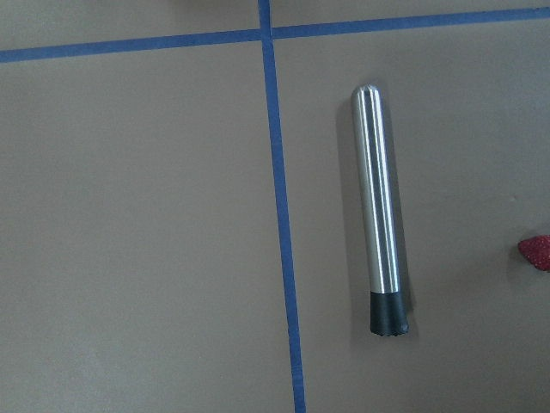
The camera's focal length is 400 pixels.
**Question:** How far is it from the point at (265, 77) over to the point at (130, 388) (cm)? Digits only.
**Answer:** 29.4

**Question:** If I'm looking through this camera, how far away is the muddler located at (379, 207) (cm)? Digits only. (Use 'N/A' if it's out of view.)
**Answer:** 33.1

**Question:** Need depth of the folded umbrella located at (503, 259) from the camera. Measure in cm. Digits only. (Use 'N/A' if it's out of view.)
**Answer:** N/A

